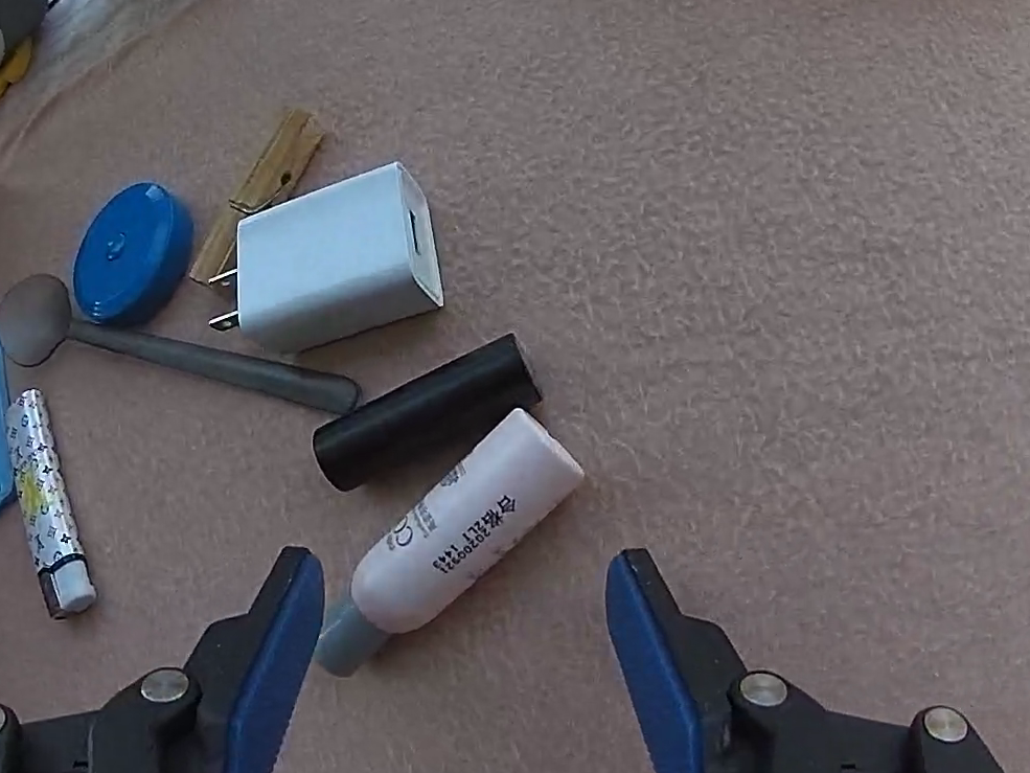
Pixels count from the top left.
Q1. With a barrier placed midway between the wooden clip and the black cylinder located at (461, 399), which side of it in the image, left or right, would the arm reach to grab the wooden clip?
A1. left

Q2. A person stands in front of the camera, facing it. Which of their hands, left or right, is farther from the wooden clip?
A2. left

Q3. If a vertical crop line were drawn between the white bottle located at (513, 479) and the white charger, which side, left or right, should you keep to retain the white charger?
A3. left

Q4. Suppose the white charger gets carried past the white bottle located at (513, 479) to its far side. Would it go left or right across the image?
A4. right

